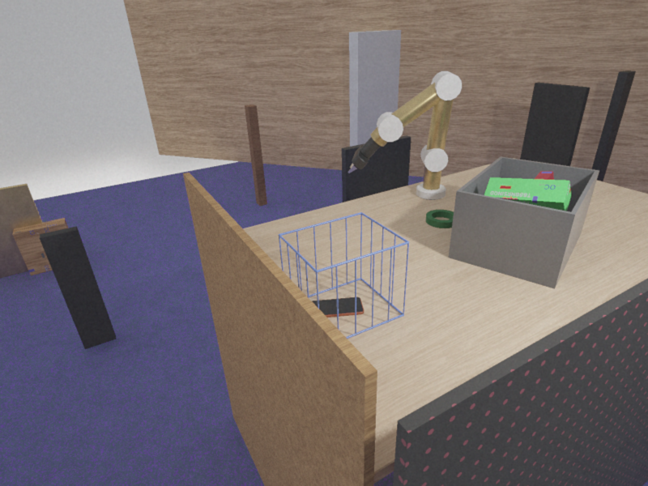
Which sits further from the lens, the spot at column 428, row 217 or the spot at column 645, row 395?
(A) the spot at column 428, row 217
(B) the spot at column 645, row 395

(A) the spot at column 428, row 217

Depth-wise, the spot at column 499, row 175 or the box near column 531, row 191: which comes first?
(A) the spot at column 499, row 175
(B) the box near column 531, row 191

(B) the box near column 531, row 191

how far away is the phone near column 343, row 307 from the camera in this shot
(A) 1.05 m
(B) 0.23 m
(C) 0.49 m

(A) 1.05 m

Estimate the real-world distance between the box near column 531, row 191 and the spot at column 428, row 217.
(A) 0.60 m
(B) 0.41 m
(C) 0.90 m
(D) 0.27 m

(B) 0.41 m

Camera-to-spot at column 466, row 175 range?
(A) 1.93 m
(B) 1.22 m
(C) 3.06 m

(A) 1.93 m

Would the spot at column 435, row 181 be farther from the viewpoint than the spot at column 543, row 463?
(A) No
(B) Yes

(B) Yes

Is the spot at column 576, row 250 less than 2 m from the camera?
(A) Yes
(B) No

(A) Yes

